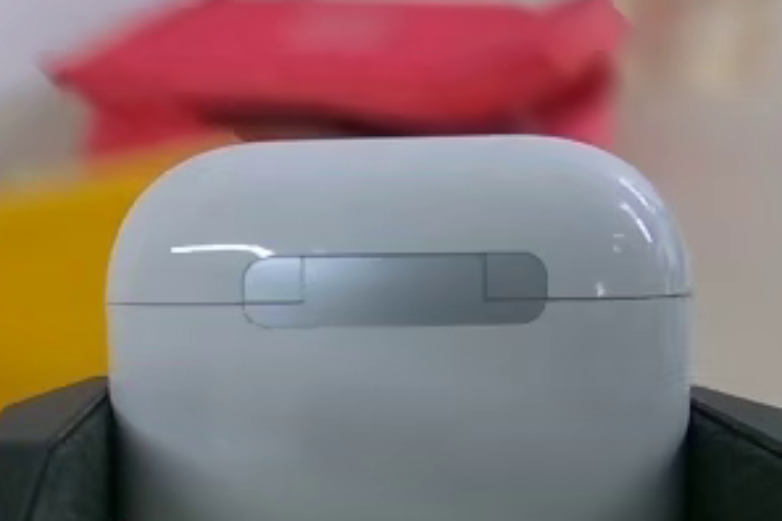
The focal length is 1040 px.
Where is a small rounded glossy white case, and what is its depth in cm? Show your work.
Pixel: (398, 385)
Edge pixels: (109, 385), (688, 385)
Apparent size = 688 - 109 = 579 px
Physical size: about 5.1 cm
Distance from the camera = focal length * physical size / apparent size = 1040 * 5.1 / 579 = 9.2 cm
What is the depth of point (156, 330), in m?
0.091
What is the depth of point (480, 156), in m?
0.091
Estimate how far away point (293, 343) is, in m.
0.089
